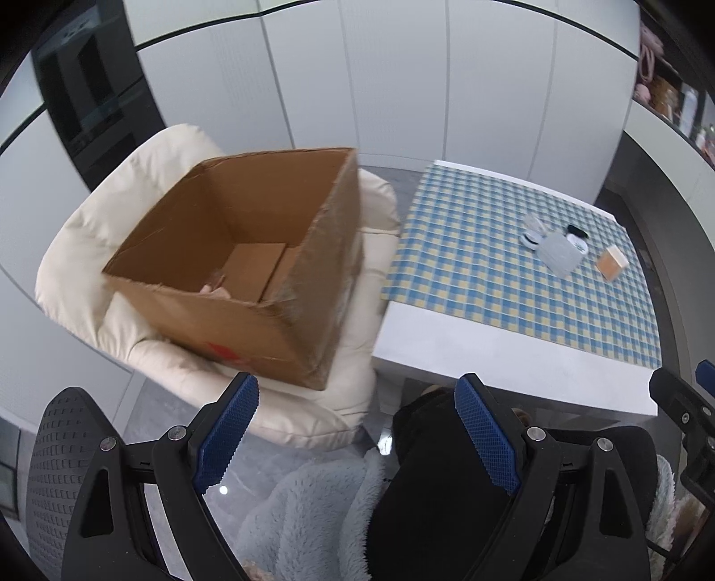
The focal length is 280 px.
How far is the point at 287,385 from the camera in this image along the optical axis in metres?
0.386

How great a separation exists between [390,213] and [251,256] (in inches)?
11.58

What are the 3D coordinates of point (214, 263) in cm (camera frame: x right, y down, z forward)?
(-28.9, -8.0, 50.7)

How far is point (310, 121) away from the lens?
4.279ft

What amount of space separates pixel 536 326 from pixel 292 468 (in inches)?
28.00

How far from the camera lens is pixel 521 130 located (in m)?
0.935

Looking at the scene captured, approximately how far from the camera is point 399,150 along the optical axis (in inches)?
51.35

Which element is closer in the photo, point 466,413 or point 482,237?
point 466,413

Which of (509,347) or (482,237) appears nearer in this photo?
(509,347)

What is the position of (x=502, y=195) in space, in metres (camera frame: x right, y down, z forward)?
(0.328, -0.242, 0.525)

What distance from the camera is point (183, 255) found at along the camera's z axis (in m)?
0.415

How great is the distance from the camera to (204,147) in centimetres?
47.0

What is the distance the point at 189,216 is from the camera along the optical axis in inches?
16.16

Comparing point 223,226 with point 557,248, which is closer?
point 557,248

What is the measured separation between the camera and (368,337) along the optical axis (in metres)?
0.437

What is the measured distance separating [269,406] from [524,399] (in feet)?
1.086

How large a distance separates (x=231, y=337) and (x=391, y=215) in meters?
0.389
